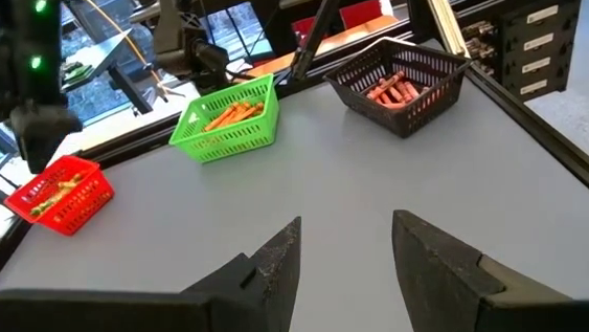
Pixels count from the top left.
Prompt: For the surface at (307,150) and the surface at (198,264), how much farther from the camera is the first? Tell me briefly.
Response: About 7 cm.

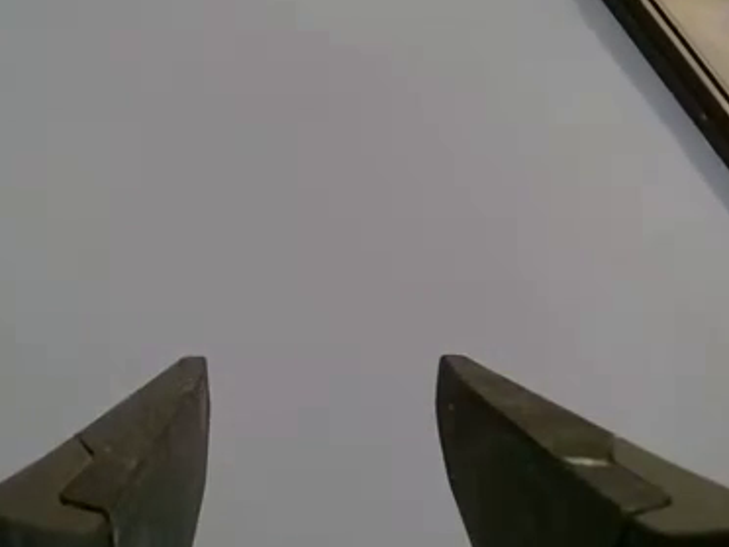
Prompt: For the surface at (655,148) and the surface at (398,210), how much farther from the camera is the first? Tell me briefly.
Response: About 10 cm.

